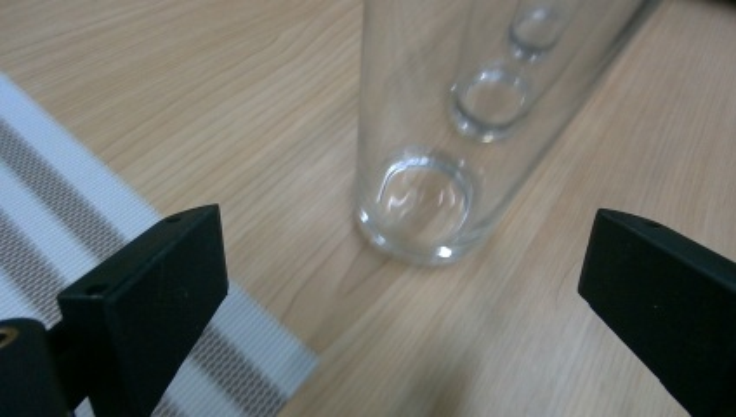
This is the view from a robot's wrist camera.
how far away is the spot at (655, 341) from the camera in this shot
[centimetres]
Roughly 7.0 centimetres from the viewpoint.
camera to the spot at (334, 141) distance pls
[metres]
Maybe 0.180 metres.
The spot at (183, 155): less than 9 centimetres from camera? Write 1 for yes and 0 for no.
0
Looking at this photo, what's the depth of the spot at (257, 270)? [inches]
Roughly 5.6 inches from the viewpoint.
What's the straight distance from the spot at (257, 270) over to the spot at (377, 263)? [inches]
Looks like 1.8 inches.
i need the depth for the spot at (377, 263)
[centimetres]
Around 14.7 centimetres.
